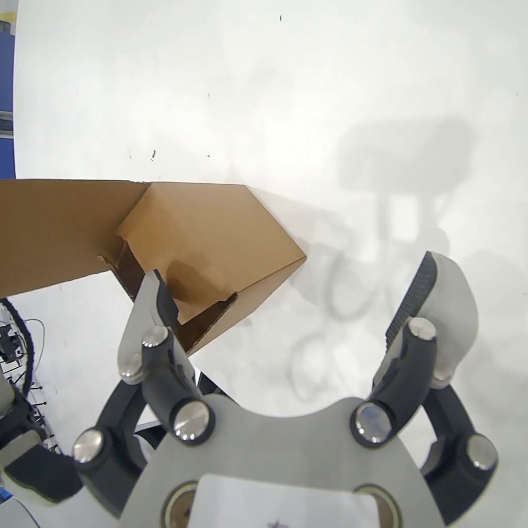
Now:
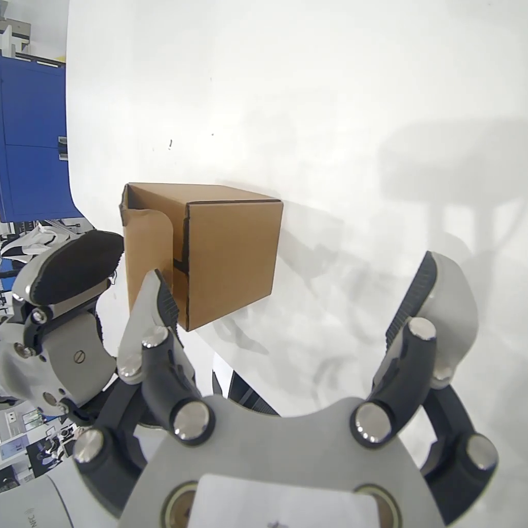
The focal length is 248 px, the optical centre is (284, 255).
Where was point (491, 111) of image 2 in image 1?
[502, 193]
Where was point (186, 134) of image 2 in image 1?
[175, 148]
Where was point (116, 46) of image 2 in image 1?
[84, 28]
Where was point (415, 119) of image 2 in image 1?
[431, 187]
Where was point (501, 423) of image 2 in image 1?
hidden
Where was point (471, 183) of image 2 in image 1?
[476, 253]
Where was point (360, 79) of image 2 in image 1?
[380, 136]
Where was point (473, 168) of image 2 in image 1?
[480, 241]
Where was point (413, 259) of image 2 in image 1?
hidden
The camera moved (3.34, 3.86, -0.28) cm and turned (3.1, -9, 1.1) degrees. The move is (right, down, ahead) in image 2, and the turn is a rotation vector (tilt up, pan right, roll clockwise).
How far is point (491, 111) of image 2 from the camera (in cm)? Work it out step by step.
Match in image 1: (502, 193)
Lens distortion: too large to triangulate
Depth ≈ 10.9 cm
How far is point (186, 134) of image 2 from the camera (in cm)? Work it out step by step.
Match in image 1: (175, 148)
Lens distortion: too large to triangulate
Depth ≈ 24.6 cm
